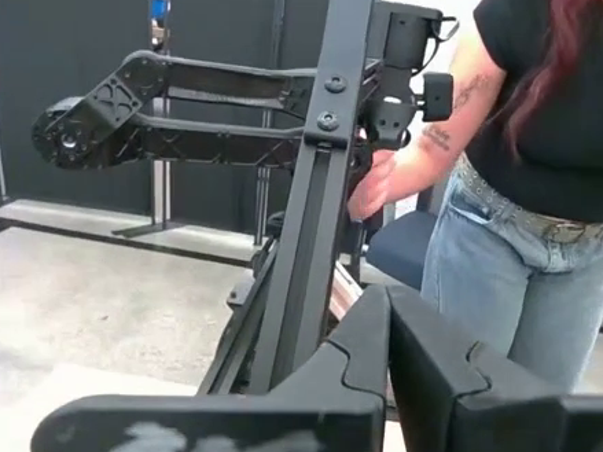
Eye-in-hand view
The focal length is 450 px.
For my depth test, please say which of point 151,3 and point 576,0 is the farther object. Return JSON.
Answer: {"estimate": "point 151,3"}
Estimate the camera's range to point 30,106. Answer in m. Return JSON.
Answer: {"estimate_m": 2.49}
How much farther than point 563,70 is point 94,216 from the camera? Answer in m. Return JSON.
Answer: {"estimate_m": 2.11}
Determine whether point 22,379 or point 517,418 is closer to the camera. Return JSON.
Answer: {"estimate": "point 517,418"}
